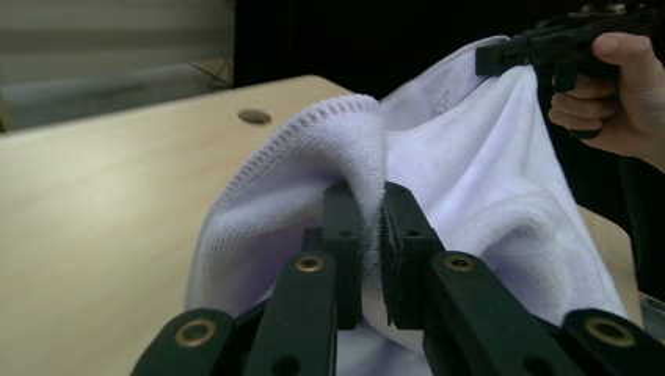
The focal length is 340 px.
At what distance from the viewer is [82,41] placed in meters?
1.244

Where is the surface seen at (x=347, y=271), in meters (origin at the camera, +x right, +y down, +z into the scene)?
(0.003, 0.019, 0.078)

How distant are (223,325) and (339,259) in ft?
0.099

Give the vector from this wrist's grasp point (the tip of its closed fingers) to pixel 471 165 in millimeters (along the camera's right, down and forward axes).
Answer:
(58, -19, 52)

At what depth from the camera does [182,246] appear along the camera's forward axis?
0.287 meters

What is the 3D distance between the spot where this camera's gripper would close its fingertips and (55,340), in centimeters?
22.2

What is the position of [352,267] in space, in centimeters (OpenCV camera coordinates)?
(0.4, 1.8, 7.8)

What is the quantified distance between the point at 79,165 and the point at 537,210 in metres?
0.389

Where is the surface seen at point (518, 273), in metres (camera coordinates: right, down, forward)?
(0.071, 0.032, 0.129)

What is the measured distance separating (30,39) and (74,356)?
4.563ft

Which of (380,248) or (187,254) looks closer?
(380,248)

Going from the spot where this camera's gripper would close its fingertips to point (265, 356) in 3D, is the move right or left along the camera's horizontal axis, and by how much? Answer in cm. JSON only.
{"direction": "left", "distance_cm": 1.9}

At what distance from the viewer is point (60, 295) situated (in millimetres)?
231

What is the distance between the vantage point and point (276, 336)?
0.052 meters

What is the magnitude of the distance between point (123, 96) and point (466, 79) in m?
1.835

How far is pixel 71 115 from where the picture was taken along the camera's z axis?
4.796ft

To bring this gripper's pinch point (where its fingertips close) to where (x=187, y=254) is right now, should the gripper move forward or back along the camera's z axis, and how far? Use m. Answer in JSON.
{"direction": "forward", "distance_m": 0.168}

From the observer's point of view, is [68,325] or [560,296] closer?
[560,296]

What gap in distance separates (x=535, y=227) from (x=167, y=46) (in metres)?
1.725

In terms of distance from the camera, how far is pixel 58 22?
1.158 m

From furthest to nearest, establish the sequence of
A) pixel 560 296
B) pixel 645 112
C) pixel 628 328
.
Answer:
1. pixel 645 112
2. pixel 560 296
3. pixel 628 328

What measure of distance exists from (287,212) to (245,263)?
0.104ft

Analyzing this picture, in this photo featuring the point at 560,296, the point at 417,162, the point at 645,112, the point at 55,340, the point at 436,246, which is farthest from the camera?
the point at 645,112

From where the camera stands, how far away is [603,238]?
1.510 ft

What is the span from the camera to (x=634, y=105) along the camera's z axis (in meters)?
0.282

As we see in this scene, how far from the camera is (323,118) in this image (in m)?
0.100

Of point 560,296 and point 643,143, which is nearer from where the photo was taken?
point 560,296
